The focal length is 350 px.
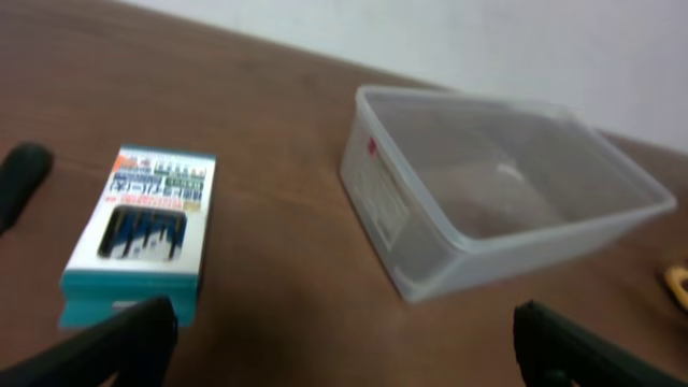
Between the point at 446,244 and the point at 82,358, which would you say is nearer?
the point at 82,358

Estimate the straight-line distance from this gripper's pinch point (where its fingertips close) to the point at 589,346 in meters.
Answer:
0.056

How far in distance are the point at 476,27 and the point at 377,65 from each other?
170mm

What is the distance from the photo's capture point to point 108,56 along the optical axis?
41.0cm

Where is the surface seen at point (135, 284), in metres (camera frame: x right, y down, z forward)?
(-0.133, 0.057, 0.219)

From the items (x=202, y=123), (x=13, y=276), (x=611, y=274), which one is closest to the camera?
(x=13, y=276)

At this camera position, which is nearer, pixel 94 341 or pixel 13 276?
pixel 94 341

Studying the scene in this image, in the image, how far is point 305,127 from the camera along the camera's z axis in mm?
428

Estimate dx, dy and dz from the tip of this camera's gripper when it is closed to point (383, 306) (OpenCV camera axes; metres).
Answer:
(0.031, 0.059, 0.191)

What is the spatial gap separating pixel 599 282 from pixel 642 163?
1.453ft

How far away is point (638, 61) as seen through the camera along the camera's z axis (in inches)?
24.99

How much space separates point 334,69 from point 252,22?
14.5cm

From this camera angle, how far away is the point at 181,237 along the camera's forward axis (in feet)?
0.829

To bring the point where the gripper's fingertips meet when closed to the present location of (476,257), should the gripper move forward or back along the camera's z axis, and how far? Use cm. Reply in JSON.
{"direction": "forward", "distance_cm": 15.1}

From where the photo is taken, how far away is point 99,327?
0.072m

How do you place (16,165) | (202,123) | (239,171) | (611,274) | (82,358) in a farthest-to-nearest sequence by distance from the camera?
(611,274)
(202,123)
(239,171)
(16,165)
(82,358)

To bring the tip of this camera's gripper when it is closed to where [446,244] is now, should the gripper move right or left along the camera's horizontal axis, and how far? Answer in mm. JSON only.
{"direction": "right", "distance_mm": 67}

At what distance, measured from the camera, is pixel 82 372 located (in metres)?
0.063

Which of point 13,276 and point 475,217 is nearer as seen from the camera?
point 13,276

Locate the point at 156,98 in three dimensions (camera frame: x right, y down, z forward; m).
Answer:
(-0.210, -0.106, 0.384)

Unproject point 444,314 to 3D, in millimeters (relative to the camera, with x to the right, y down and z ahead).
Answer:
(84, 103, 298)

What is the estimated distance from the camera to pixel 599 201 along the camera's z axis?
411 millimetres

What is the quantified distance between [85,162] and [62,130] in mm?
48

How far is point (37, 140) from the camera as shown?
0.298 metres

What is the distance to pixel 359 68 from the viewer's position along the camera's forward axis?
0.591 meters

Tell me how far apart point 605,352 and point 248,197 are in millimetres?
295

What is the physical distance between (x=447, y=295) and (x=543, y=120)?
283 millimetres
